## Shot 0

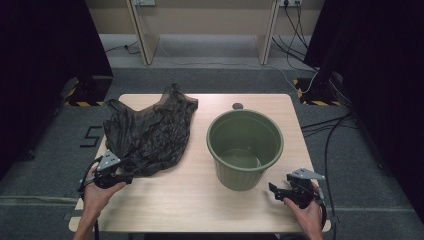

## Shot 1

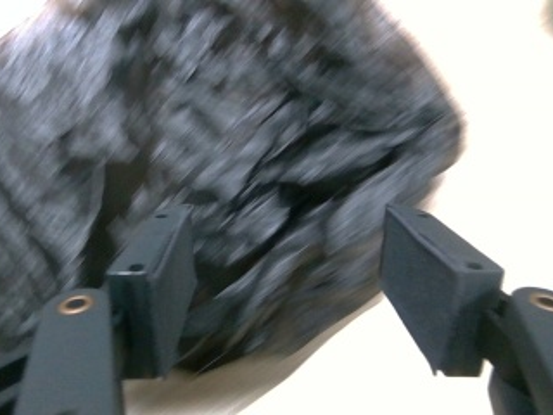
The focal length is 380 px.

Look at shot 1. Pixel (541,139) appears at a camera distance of 231 mm.
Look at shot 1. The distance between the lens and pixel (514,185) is 210 mm.
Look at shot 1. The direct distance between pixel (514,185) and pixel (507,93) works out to 83 mm.
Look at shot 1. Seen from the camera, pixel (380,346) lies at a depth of 158 mm.
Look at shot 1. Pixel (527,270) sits 180 mm from the camera.
